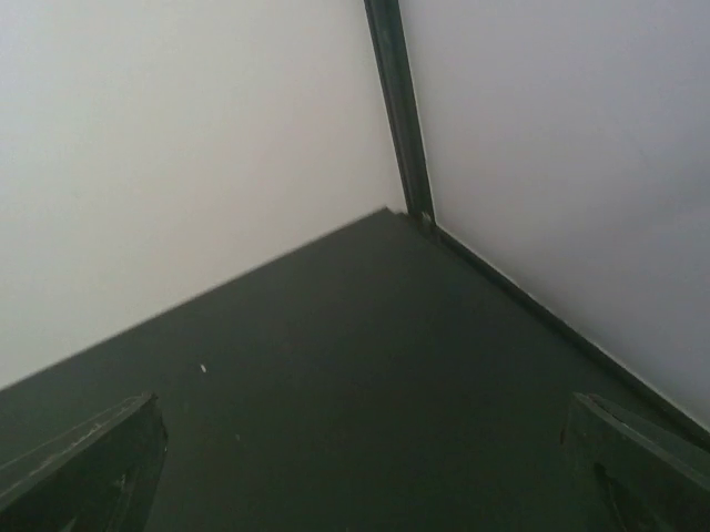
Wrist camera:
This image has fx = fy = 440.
Q1. Is the surface at x=525, y=245 more remote from the camera than the surface at x=537, y=59?
A1. yep

Q2. Is the surface at x=550, y=329 less than 70 centimeters away from where the picture was taken?
A2. yep

Q3. The surface at x=456, y=411 or the surface at x=239, y=362, which one's closer?
A3. the surface at x=456, y=411

Q4. Does the surface at x=582, y=367 appear deeper in the image than the surface at x=144, y=151?
A4. nope

Q5. Between the surface at x=537, y=59 and the surface at x=525, y=245, how far is it?
A5. roughly 19.0 centimeters

Q6. So how far is the surface at x=456, y=411 from the surface at x=550, y=329?
A6. roughly 12.3 centimeters

Q7. How far do you reckon the surface at x=582, y=367 is from the surface at x=239, y=362?
A7. roughly 33.8 centimeters

